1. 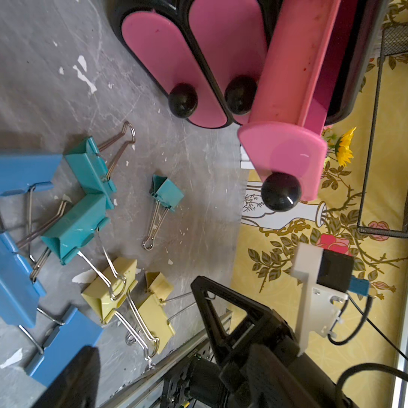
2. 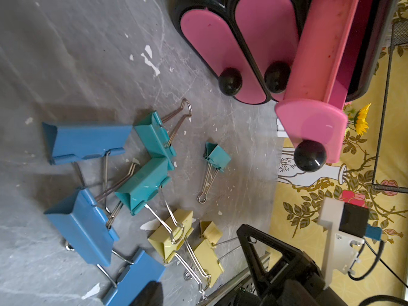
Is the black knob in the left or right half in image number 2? right
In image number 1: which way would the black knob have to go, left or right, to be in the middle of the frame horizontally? left
